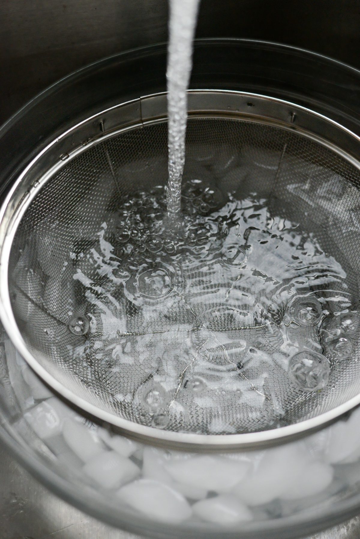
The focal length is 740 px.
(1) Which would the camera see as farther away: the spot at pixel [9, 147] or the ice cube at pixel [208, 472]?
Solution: The spot at pixel [9, 147].
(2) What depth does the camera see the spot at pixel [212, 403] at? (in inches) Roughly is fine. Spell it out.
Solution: Twenty inches.
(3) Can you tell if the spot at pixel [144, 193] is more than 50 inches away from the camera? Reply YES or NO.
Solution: NO.
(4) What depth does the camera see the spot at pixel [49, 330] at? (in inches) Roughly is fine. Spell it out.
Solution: Twenty-one inches.
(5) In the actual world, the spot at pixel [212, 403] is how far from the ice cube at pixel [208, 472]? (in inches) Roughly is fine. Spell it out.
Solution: Three inches.
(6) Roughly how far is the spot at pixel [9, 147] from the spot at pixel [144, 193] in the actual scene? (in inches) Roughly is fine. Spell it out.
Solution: Five inches.
